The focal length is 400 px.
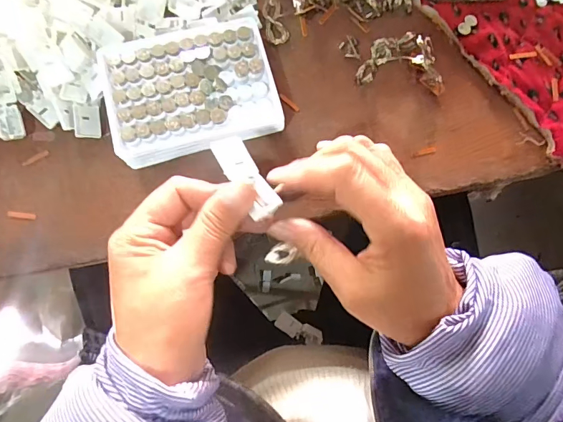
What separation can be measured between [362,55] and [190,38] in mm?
151

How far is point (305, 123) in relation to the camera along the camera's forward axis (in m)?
0.347

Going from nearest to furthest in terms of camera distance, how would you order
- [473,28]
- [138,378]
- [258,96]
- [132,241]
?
[138,378] → [132,241] → [258,96] → [473,28]

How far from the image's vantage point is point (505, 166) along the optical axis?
0.345 m

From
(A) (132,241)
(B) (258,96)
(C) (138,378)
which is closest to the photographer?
(C) (138,378)

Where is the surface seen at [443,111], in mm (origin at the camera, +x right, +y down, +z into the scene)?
(144, -88, 356)

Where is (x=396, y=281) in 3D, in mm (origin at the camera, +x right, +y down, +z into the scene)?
(62, 38, 218)

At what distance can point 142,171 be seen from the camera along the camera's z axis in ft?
1.077

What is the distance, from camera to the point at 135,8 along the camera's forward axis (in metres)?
0.340

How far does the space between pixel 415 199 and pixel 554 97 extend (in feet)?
0.764

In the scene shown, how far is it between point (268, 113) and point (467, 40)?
199mm

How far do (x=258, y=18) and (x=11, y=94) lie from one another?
0.220m

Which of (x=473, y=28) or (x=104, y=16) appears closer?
(x=104, y=16)

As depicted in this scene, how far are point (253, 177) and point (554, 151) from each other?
0.270m

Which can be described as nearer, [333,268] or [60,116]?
[333,268]

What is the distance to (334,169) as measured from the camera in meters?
0.204

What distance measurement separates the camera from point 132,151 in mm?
308

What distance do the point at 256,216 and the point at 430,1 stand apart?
0.286m

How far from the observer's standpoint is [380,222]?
0.204m

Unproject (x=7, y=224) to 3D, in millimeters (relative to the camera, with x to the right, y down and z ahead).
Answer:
(-219, 11, 321)

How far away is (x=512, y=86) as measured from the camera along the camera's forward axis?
14.00 inches

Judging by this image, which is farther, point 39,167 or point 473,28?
point 473,28

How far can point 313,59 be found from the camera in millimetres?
363
